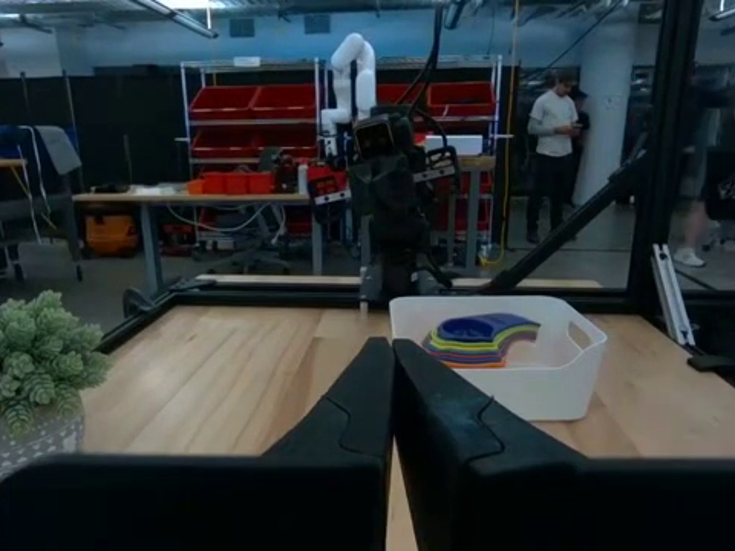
Query: How far from the camera would you say the point at (427, 161) is? A rough figure will do.
Result: ~0.6 m
Query: Please compute the straight-line distance between the point at (143, 173) and the point at (72, 296). A rough figure will do.
Result: ~1.1 m
Query: Identify whichever of the point at (156, 147) and the point at (72, 296) lies farther from the camera.
Result: the point at (156, 147)
Query: depth of the point at (143, 173)
A rough figure will do.
Result: ~3.8 m
Query: How far is the point at (201, 71) from where the picture was taken? A rough figure will do.
Result: ~3.7 m
